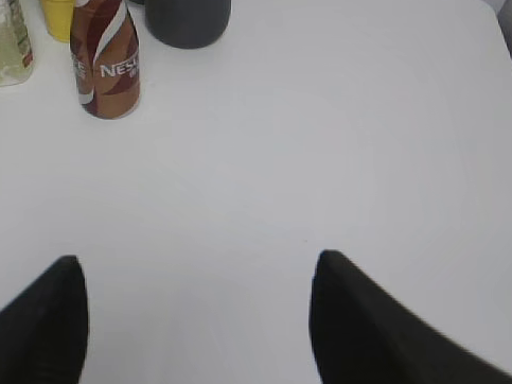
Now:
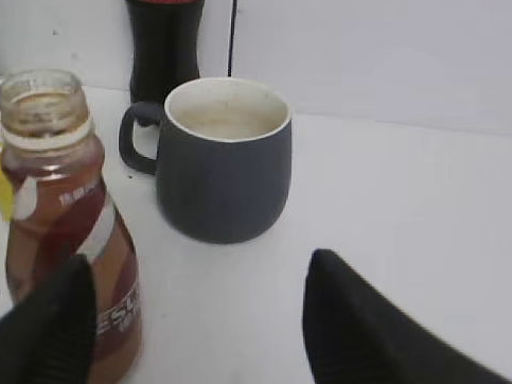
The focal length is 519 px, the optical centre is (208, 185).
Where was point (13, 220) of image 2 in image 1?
[75, 8]
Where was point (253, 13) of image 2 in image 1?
out of view
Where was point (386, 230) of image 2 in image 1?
[292, 42]
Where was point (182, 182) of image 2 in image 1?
[162, 5]
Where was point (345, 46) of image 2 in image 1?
out of view
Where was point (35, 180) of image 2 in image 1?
out of view
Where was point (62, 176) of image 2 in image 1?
out of view
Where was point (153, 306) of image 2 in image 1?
[146, 80]
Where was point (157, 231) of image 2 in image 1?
[147, 41]
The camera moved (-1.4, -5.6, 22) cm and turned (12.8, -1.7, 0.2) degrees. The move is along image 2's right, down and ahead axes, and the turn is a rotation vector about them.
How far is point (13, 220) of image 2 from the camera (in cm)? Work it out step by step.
Same point in image 1: (75, 8)
Lens distortion: small
Corrected for the turn = (75, 8) rotated by (-12.8, 1.7, -0.2) degrees = (97, 131)
Shift in y = 131 - 220 = -89 px
Pixels from centre = 131 - 185 = -54 px
Depth = (focal length × move down - pixels from centre × move ahead) / shift = (519 × (-5.6) - (-54) × 22) / (-89) = (-2906.4 - (-1188)) / (-89) = -1718.4 / (-89) = 19.3 cm
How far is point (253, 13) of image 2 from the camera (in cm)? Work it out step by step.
Same point in image 1: out of view, so can't triangulate
Estimated depth ≈ 42.5 cm
